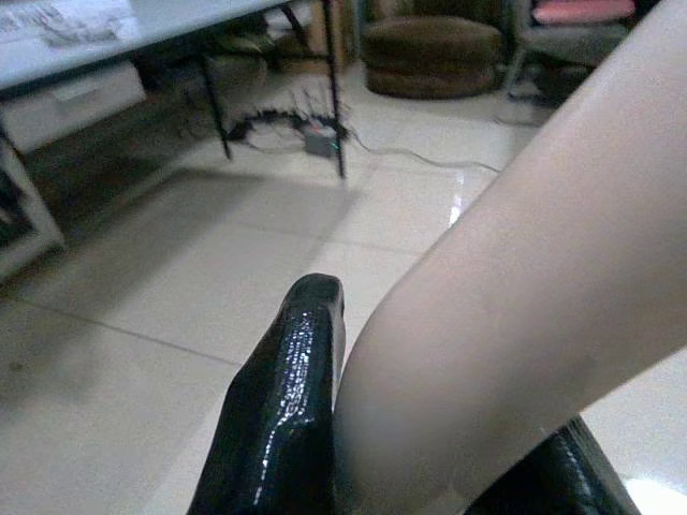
<question>Which of the spot at pixel (103, 26) and the spot at pixel (293, 377) is at the front, depth-wise?</question>
<answer>the spot at pixel (293, 377)</answer>
<question>Could you check if the spot at pixel (629, 270) is closer to the camera than 4cm?</question>
<answer>no</answer>
<question>How far is the dustpan handle at (538, 290) from where the picture was taken? In centimeters, please.</question>
<answer>5.6cm</answer>
<question>Check whether the distance from the camera to the spot at pixel (644, 217) is below 2.7cm.</question>
<answer>no</answer>
